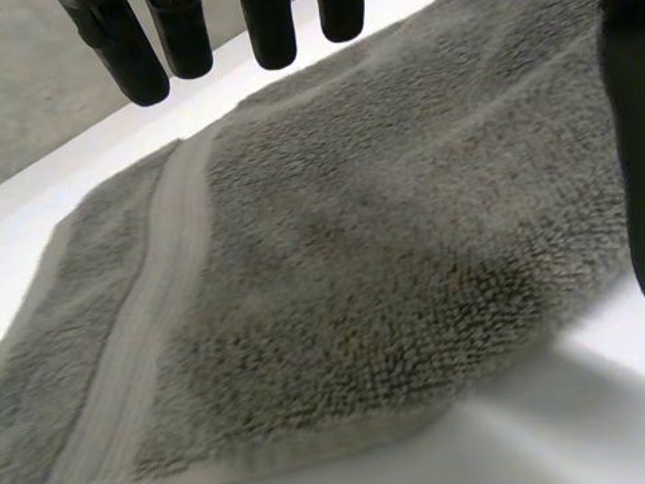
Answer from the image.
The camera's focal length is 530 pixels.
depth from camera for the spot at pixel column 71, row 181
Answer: Approx. 0.507 m.
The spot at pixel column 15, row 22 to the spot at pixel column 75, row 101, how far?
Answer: Approx. 0.096 m.
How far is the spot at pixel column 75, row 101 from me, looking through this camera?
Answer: Approx. 0.622 m.
